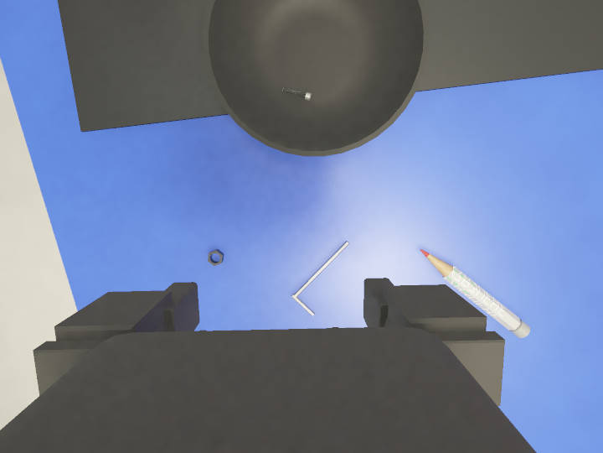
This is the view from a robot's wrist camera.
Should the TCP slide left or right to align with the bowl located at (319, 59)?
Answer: right
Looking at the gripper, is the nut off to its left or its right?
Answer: left
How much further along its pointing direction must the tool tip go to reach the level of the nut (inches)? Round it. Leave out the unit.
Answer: 4
